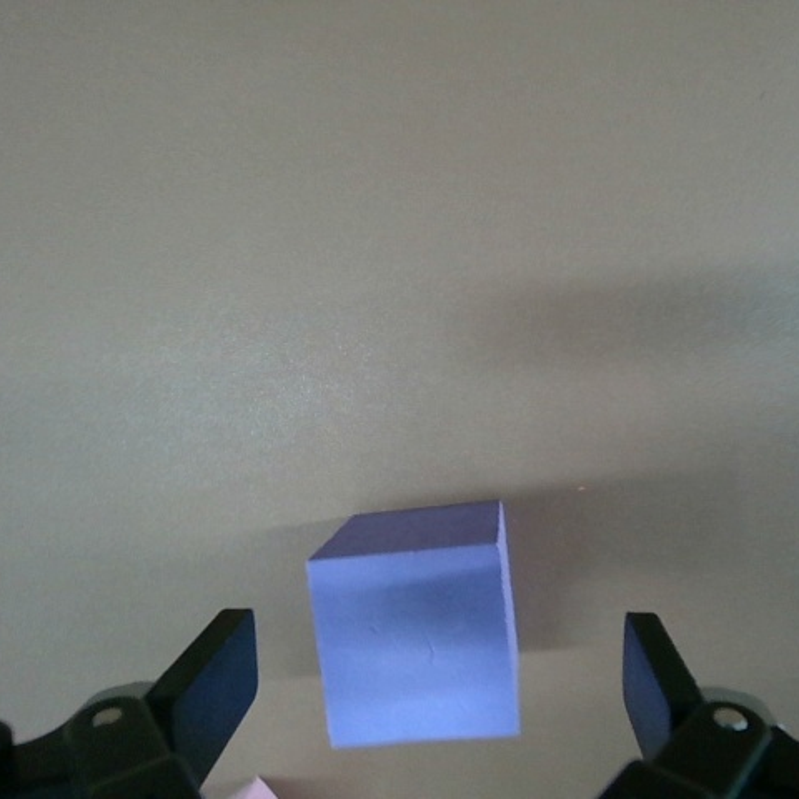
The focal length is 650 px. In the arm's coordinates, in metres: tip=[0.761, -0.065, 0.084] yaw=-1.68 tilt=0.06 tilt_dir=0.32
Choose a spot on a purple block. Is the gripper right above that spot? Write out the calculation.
Purple block: at (410, 586)
Where the gripper would land: (448, 611)
Offset right in the picture: about -0.011 m
Offset up in the picture: about 0.008 m
Picture right, in the arm's axes = (cos(yaw), sin(yaw)) = (cos(-1.68), sin(-1.68)) = (-0.109, -0.994)
Picture up, in the arm's axes = (-sin(yaw), cos(yaw)) = (0.994, -0.109)
Move = offset right * picture right + offset up * picture up = -0.011 * (-0.109, -0.994) + 0.008 * (0.994, -0.109) = (0.009, 0.010) m
Goal = tip + move = (0.761, -0.065) + (0.009, 0.010) = (0.770, -0.055) m
Length of the move = sqrt(0.009^2 + 0.010^2) = 0.013 m
Lined up (within 0.02 m)? 0.013 < 0.02, so yes
